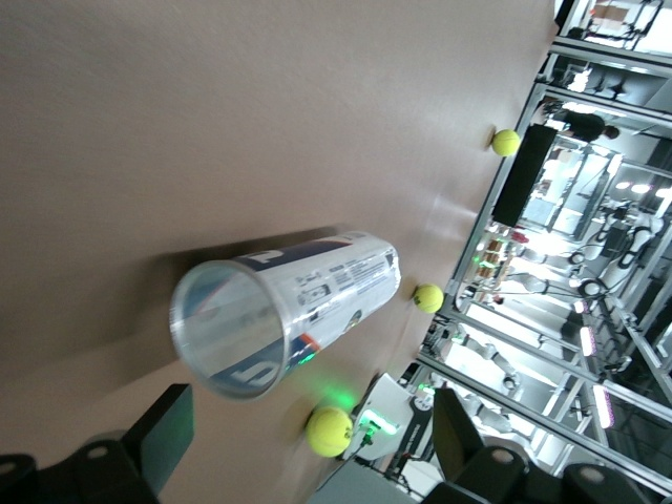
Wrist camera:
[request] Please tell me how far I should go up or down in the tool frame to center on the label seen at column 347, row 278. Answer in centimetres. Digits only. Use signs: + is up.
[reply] +3.9
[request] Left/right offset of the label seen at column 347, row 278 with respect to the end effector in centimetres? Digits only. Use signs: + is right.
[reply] +1.5
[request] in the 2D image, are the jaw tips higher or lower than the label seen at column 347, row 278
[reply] lower
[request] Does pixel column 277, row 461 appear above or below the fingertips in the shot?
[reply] below
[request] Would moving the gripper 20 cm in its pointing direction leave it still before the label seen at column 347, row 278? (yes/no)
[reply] no
